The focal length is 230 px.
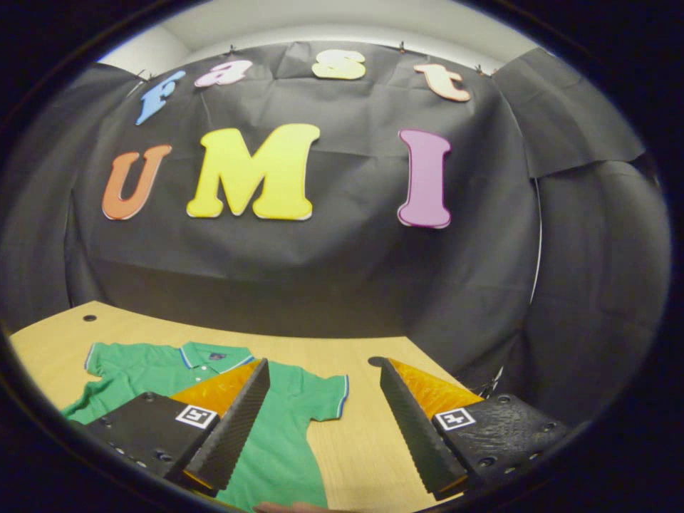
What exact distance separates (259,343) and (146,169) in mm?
722

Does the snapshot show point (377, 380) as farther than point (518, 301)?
No

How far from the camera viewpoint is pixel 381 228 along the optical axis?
0.56 m

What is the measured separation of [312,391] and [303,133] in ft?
2.31

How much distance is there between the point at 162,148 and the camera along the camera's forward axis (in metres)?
0.49

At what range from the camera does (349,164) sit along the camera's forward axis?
554 mm

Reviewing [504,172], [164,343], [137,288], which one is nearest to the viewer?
[164,343]

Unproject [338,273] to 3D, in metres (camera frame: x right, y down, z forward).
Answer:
(-0.008, 0.049, 0.567)

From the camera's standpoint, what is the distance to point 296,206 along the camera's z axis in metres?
0.54

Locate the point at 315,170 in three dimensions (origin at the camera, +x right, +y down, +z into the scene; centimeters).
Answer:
(-6.4, -25.1, 54.7)

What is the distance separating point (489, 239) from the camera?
1.910ft

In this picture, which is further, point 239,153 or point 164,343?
point 239,153

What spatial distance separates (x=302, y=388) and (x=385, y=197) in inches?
20.67

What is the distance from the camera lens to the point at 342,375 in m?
0.41

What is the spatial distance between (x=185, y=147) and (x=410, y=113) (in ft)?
2.35

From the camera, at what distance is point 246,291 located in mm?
540

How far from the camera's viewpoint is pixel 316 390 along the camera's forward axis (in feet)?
1.17

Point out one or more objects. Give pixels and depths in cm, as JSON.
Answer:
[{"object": "shirt", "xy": [269, 420], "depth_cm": 24.4}]
